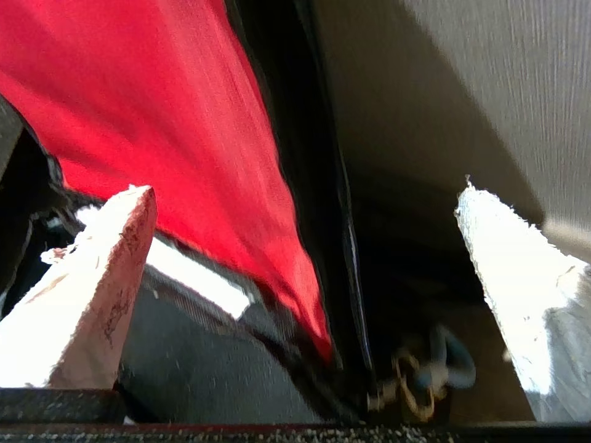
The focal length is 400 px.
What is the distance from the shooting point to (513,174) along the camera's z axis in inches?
7.72

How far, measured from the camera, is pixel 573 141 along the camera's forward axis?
158 mm

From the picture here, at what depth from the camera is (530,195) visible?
0.210m

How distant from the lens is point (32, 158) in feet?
1.773

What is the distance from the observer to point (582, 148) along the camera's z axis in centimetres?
15.9

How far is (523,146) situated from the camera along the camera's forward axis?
0.565 feet

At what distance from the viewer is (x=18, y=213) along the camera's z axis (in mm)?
557
